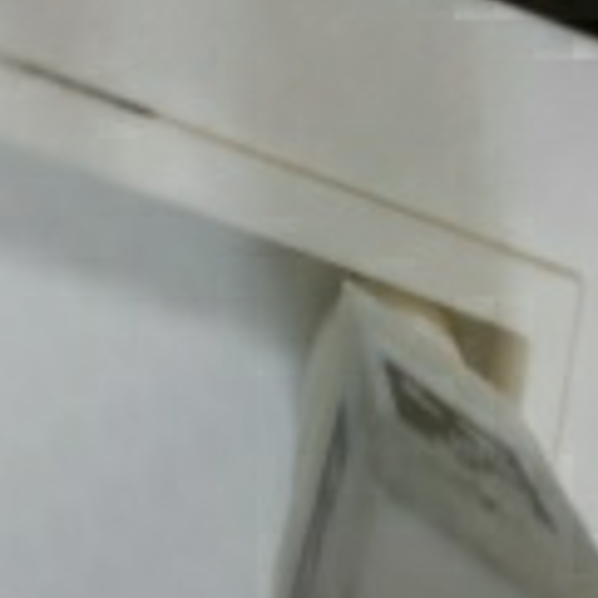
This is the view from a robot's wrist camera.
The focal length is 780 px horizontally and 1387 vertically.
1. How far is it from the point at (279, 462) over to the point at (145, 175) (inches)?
1.8
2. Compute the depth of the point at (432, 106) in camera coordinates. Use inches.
4.8
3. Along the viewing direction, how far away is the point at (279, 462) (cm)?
15.5
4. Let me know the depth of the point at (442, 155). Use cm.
12.3
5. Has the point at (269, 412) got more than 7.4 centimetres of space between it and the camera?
yes
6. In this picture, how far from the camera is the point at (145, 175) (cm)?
12.5
